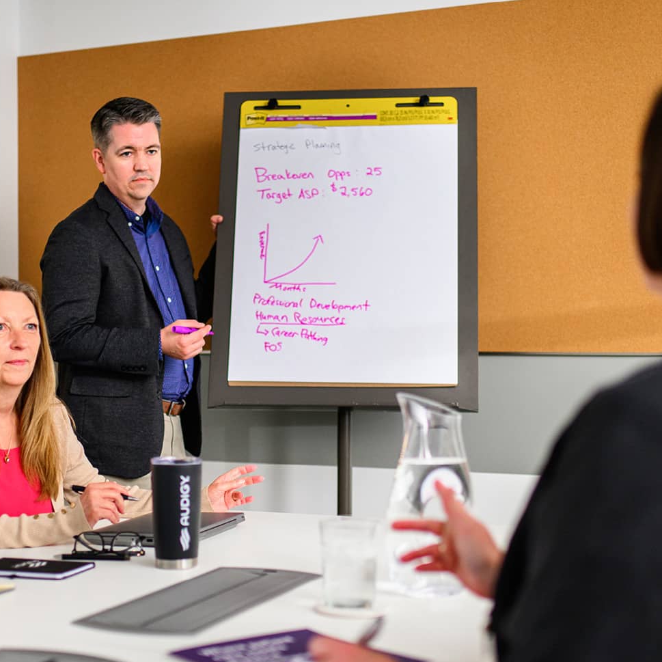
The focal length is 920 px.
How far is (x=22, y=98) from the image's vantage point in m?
3.79

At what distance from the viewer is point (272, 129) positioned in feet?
10.1

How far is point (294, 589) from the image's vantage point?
115cm

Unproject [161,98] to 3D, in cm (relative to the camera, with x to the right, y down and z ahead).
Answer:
(-65, -89, 355)

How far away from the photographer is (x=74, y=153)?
369cm

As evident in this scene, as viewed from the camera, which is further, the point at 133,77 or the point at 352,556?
the point at 133,77

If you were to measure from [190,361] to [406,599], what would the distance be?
2.03 meters

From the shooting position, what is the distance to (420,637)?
946 millimetres

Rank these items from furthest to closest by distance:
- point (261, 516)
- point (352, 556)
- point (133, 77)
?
point (133, 77), point (261, 516), point (352, 556)

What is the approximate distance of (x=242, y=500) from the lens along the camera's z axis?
1.77 m

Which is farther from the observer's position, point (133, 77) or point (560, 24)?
point (133, 77)

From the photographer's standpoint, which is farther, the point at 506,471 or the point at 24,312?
the point at 506,471

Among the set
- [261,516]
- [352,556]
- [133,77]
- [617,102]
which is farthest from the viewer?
[133,77]

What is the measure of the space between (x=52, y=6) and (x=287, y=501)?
2187mm

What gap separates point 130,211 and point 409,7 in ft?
3.93

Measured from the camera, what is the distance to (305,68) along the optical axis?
333cm

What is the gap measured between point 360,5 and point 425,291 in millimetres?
1114

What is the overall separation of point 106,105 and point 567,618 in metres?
2.78

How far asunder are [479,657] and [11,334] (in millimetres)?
1375

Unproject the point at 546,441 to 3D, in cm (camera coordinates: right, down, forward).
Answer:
(72, 37, 307)

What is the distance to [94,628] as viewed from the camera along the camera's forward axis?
962 mm

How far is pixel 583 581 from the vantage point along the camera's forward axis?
52 centimetres

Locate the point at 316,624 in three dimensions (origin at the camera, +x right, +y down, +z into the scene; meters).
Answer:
(-0.02, 0.32, 1.00)
